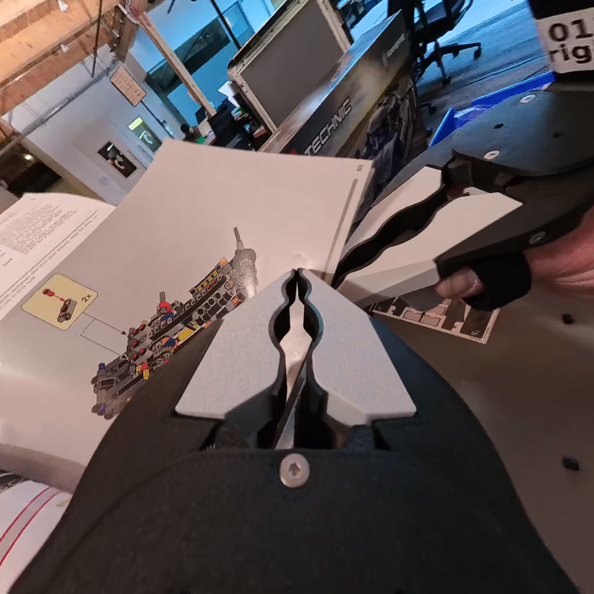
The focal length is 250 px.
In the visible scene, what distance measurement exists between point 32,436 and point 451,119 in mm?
646

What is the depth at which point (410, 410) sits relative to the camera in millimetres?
64

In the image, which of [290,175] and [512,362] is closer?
[290,175]

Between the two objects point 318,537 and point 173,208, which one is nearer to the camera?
point 318,537

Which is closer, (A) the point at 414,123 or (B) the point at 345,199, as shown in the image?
(B) the point at 345,199

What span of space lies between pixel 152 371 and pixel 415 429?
163 millimetres

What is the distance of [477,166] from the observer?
0.427 ft

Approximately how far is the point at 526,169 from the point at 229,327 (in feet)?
0.464

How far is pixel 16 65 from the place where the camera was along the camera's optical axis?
410.1cm

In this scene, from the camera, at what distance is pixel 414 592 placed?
0.119ft

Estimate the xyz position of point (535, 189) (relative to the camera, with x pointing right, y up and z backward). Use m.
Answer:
(0.100, 0.045, -0.105)

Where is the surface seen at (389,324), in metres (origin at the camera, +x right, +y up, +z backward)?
(0.138, -0.041, -0.375)

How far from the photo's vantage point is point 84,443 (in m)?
0.149

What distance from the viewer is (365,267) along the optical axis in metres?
0.133

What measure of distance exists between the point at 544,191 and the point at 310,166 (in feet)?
0.394

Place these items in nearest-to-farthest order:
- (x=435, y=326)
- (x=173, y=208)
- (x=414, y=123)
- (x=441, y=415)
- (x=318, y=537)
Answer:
(x=318, y=537), (x=441, y=415), (x=173, y=208), (x=435, y=326), (x=414, y=123)

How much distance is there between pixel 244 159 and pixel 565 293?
364 mm

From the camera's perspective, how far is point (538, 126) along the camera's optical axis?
4.58 inches

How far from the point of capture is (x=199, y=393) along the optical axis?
68 millimetres

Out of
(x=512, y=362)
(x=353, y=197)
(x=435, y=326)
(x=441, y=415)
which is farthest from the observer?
(x=435, y=326)

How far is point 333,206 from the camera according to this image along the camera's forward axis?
0.153 m

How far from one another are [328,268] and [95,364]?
16.4 centimetres

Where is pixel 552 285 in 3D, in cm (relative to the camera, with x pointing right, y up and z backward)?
(29.6, 1.4, -29.1)
